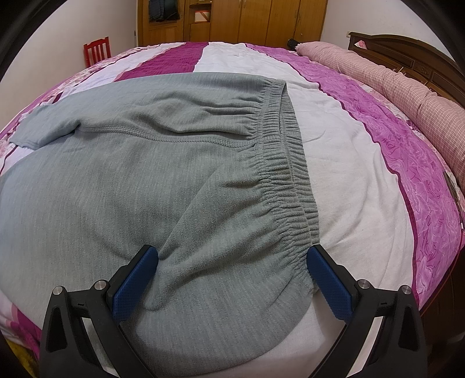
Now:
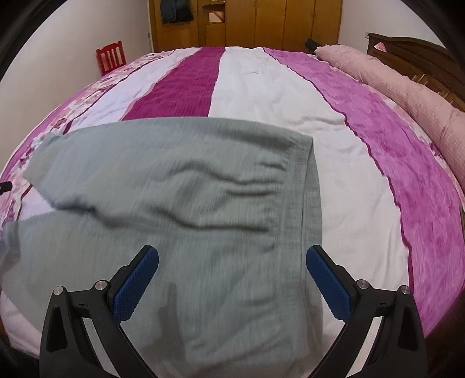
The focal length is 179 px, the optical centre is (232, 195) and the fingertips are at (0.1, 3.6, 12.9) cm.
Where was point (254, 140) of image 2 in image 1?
[232, 85]
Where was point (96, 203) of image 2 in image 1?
[80, 118]
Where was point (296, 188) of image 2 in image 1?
[271, 109]
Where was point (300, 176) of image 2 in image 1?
[275, 103]
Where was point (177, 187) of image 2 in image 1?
[159, 105]
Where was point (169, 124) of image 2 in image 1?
[155, 79]
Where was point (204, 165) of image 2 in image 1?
[185, 95]
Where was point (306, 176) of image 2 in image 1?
[281, 104]
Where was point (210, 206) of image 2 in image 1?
[189, 118]
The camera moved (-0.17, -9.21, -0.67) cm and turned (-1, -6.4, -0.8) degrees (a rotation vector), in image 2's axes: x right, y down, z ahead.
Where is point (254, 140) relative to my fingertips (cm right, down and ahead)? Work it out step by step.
Same point in image 1: (232, 85)
Lens distortion: too large to triangulate
Depth by eye ~ 23.0 cm
Right of the camera ~ 3.0 cm
Down from the camera ~ -7.2 cm
Offset = (right, down, depth) - fingertips = (3.0, -7.2, 23.0) - (0.1, 3.6, 12.9) = (2.9, -10.8, 10.1) cm
If I closed now, would that point be between the fingertips? no
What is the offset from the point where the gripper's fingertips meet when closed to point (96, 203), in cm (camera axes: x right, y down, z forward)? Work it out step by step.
Same point in image 1: (80, 118)
Lens distortion: too large to triangulate
Depth by eye ~ 15.3 cm
Right of the camera ~ -14.8 cm
Down from the camera ~ 0.9 cm
Offset = (right, down, depth) - fingertips = (-14.8, 0.9, 15.3) - (0.1, 3.6, 12.9) = (-14.9, -2.7, 2.4) cm
If I closed now, would that point be between the fingertips? no
